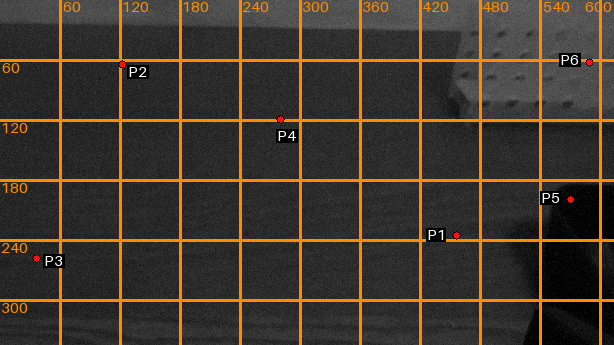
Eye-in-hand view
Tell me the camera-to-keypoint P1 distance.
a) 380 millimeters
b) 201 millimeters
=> a
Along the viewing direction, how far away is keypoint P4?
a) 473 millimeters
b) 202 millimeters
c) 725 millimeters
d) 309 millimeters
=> a
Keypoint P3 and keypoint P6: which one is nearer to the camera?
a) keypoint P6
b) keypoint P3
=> b
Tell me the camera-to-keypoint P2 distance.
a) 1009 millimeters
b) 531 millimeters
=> b
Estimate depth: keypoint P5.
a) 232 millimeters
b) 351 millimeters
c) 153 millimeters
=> b
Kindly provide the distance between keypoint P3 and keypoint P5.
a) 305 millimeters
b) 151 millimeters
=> a
